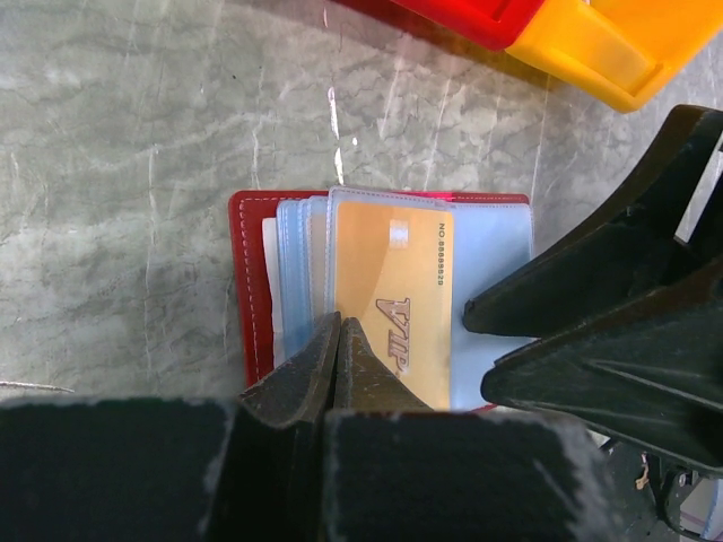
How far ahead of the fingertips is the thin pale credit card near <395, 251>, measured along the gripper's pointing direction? 31 mm.
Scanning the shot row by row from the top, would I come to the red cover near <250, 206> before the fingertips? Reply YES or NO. YES.
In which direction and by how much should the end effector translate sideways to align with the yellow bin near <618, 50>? Right 126 mm.
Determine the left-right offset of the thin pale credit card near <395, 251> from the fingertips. Right 19 mm.
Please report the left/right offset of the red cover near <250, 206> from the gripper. Left 30 mm.
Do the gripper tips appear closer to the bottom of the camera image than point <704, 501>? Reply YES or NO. NO.
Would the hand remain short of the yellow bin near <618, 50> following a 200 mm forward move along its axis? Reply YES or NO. NO.
